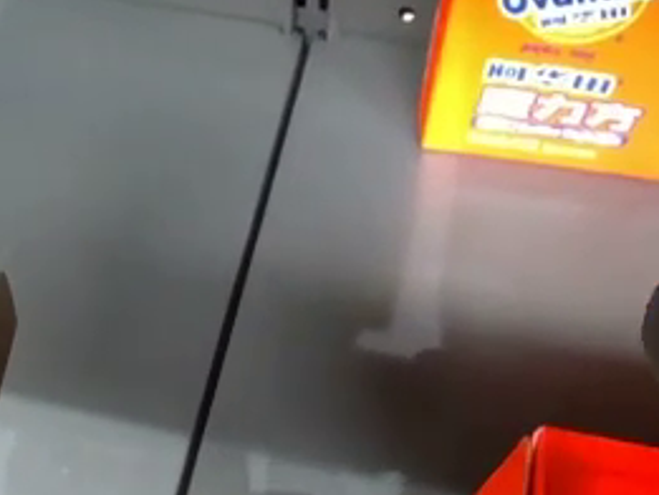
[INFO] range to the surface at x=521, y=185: 31.1 centimeters.
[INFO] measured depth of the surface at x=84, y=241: 28.8 centimeters.
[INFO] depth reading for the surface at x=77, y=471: 24.2 centimeters.
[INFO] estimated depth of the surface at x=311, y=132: 32.0 centimeters.
